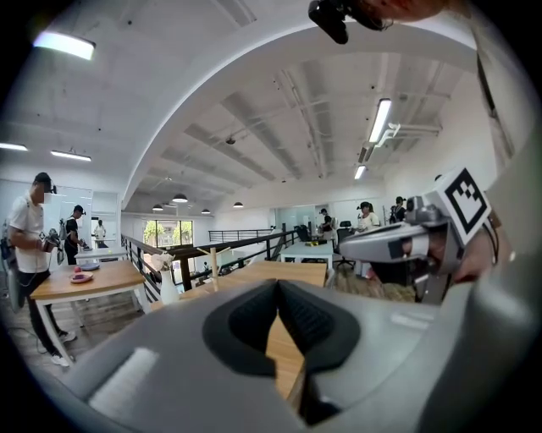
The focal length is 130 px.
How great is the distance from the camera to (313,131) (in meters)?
2.784

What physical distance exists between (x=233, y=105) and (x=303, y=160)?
332.7 centimetres

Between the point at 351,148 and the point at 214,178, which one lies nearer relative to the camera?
the point at 351,148

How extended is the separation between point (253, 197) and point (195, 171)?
3.372 m

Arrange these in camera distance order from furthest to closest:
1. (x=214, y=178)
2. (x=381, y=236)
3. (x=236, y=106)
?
(x=214, y=178), (x=236, y=106), (x=381, y=236)

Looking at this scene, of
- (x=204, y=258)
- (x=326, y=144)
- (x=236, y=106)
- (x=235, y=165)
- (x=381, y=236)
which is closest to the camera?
(x=381, y=236)

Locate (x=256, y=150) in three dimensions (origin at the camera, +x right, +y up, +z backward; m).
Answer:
(-0.610, 2.301, -4.124)

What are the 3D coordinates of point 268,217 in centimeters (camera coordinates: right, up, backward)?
(-30.7, -9.1, -682.3)

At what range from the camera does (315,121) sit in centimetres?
244.2

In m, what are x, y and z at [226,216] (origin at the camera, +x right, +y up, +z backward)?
(-2.962, 0.001, -7.730)

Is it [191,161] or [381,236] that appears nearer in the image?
[381,236]

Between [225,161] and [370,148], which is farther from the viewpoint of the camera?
[225,161]

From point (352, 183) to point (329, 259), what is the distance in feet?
17.123

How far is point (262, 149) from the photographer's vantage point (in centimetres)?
408.7

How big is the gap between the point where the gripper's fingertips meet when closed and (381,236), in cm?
11.8

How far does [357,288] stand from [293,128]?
3981mm

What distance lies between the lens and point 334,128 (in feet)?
9.042

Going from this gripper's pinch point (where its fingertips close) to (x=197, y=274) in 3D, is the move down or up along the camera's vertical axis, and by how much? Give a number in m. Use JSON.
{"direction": "down", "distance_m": 0.462}

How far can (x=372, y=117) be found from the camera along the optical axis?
6.865ft

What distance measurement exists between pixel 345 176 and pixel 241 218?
5.975 metres

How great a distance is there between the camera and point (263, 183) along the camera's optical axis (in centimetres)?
705.3

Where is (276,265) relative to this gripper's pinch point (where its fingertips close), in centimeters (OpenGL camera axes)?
(2.1, -48.1, -119.8)

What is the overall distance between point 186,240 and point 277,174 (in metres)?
6.597

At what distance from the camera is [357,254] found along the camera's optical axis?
13.5 cm

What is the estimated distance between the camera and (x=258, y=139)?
10.452 feet

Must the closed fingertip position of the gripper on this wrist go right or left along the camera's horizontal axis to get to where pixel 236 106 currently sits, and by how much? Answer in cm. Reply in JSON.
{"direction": "left", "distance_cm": 80.5}

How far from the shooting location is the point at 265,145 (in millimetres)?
3488
